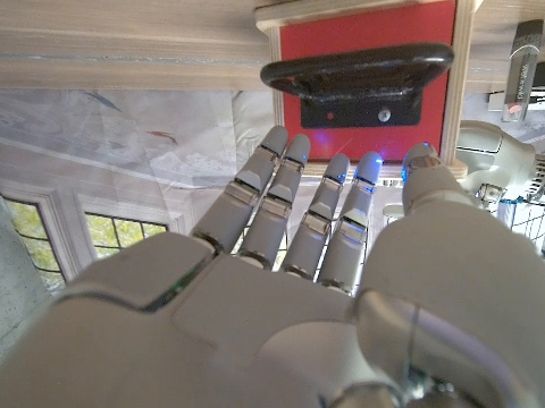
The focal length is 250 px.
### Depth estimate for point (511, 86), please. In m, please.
0.205 metres

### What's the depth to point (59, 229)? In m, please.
0.617 metres

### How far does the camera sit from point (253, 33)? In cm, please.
23.7 centimetres

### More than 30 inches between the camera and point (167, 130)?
nope

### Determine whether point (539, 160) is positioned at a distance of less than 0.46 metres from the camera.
yep

